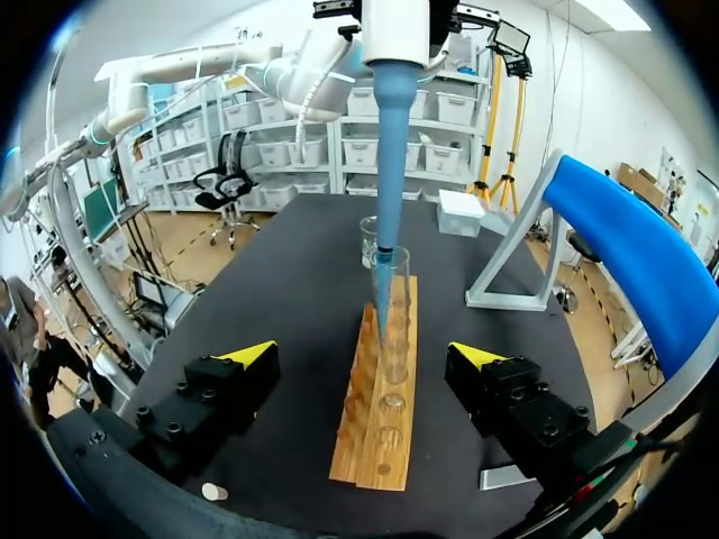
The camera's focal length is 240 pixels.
**What is the depth value of pixel (424,266)? Answer in a sentence.**
The camera depth at pixel (424,266) is 44.6 centimetres.

**What is the depth value of pixel (331,241)? Answer in a sentence.**
The camera depth at pixel (331,241) is 51.7 centimetres.

**What is the depth value of pixel (334,326)? Answer in a sentence.**
The camera depth at pixel (334,326) is 33.5 centimetres.

**What is the depth value of pixel (533,348)? Answer in a sentence.**
The camera depth at pixel (533,348) is 28.0 centimetres.

**What is the depth value of pixel (316,137)? Answer in a sentence.**
The camera depth at pixel (316,137) is 184.5 centimetres.

**What is the depth value of pixel (270,215)? Answer in a sentence.**
The camera depth at pixel (270,215) is 232.9 centimetres.

**What depth would a depth sensor at the camera report for pixel (346,176)? Answer in a sentence.**
Pixel (346,176) has a depth from the camera of 198.3 centimetres.

**Checking: how far is pixel (316,137) from pixel (533,348)? Answer in a sentence.**
Pixel (316,137) and pixel (533,348) are 210.1 centimetres apart.

